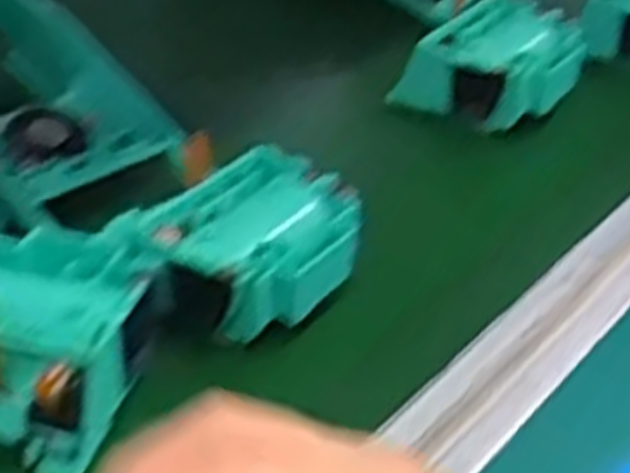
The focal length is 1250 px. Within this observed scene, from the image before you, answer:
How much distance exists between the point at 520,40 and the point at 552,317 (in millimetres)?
189

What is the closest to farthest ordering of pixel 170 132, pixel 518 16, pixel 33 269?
pixel 33 269, pixel 170 132, pixel 518 16

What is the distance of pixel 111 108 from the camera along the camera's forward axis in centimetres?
57.1

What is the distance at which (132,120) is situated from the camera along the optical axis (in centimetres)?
56.4

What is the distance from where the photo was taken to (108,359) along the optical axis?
0.421 m

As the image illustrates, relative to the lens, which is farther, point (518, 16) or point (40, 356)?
point (518, 16)

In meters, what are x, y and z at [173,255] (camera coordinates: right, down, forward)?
(-0.050, 0.007, 0.456)

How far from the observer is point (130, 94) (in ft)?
1.859

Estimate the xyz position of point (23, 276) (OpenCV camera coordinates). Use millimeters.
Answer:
(-102, 14, 455)

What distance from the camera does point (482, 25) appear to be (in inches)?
25.03

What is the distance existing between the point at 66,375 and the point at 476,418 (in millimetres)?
144

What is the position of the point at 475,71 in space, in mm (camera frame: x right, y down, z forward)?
(76, -79, 590)

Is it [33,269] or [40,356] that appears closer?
[40,356]

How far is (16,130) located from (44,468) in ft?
0.631

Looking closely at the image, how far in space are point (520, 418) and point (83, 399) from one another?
0.504 feet

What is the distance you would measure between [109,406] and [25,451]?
0.097ft

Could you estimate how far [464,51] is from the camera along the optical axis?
1.963ft

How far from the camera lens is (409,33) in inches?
26.49

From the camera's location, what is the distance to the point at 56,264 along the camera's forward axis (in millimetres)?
462

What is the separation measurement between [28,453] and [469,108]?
0.915 ft

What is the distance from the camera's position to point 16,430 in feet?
1.402

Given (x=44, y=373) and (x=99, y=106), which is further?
(x=99, y=106)

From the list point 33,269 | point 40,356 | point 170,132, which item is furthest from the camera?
point 170,132
